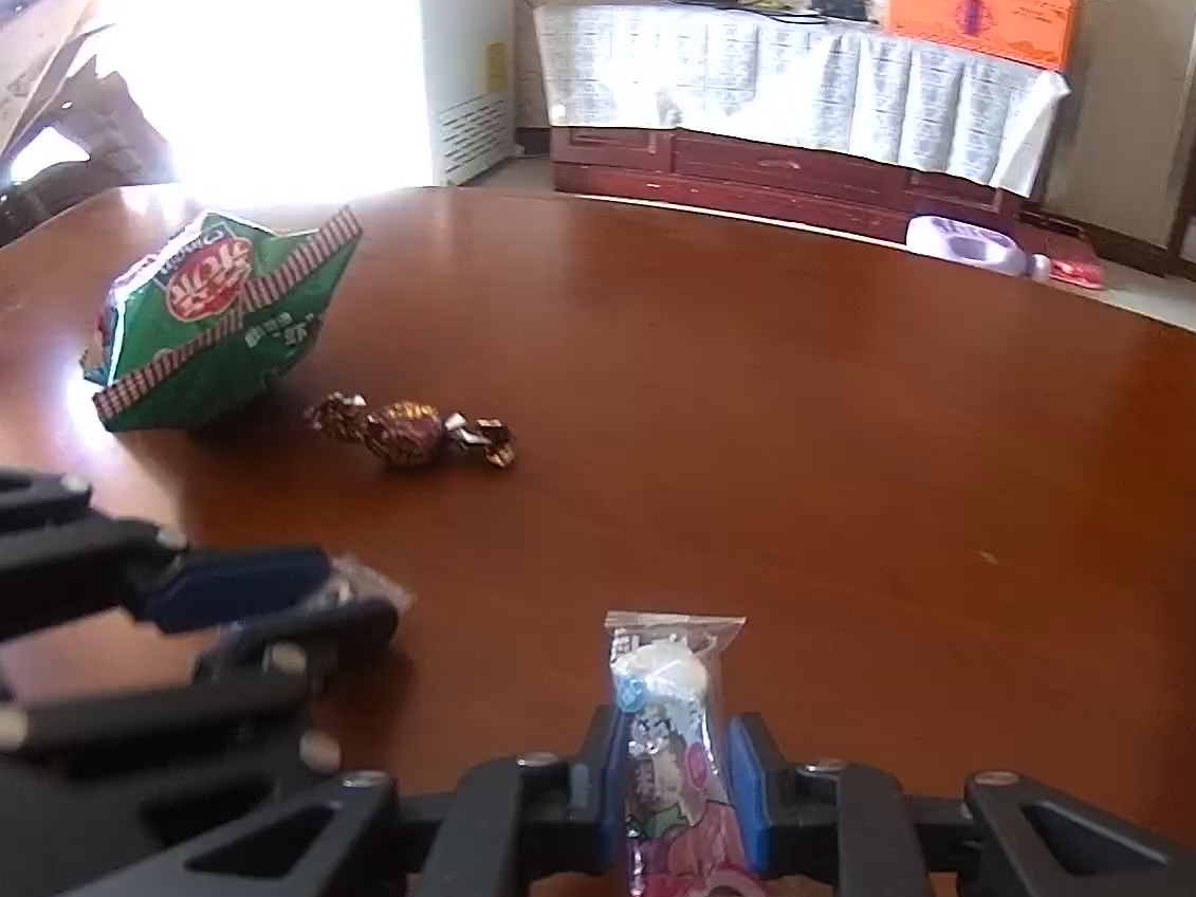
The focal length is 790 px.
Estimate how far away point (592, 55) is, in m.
1.657
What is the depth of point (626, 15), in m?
1.562
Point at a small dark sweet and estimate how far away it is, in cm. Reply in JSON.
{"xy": [404, 435], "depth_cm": 24.3}
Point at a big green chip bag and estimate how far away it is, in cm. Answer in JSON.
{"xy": [222, 311], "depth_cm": 22.2}
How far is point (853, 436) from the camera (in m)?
0.282
